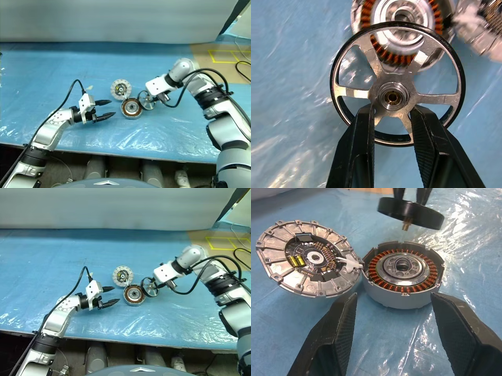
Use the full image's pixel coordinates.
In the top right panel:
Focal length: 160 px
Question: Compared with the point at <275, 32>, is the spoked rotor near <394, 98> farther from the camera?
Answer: no

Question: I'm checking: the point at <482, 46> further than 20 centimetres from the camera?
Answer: no

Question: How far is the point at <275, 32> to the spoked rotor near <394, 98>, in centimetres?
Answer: 12.9 centimetres

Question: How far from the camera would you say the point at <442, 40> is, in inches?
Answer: 3.3 inches

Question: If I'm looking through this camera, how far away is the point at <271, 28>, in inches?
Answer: 5.6 inches

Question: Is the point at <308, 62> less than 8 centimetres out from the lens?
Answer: no

